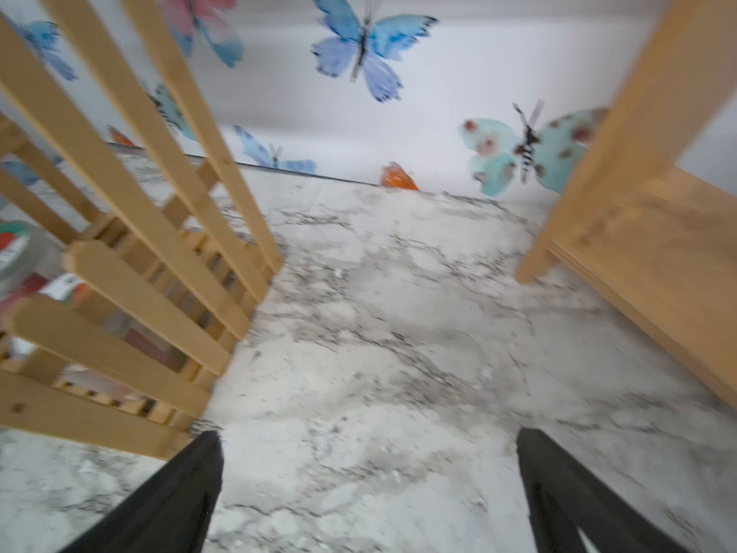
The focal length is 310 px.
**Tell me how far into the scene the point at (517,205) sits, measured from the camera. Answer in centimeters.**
38 cm

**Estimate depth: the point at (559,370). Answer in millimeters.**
274 mm

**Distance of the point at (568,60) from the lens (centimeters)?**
28 cm

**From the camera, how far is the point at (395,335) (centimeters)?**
30 cm

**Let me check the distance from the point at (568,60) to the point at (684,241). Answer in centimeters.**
17 cm

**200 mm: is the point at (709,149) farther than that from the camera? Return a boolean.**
true

